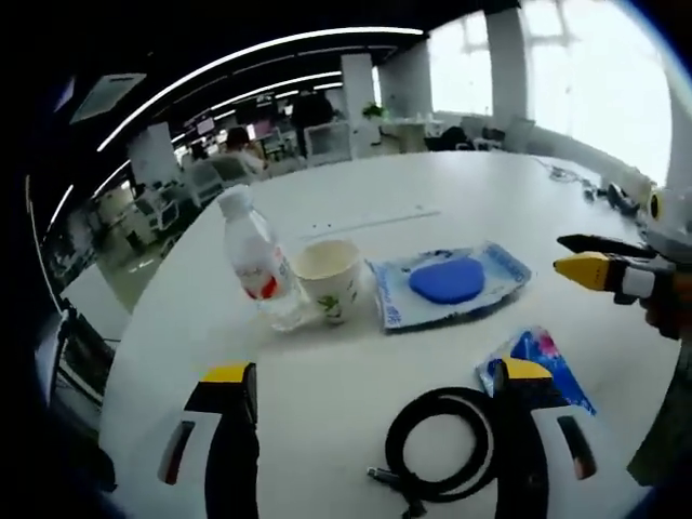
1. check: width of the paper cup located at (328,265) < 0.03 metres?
Nope
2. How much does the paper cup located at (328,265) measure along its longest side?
Roughly 0.093 metres
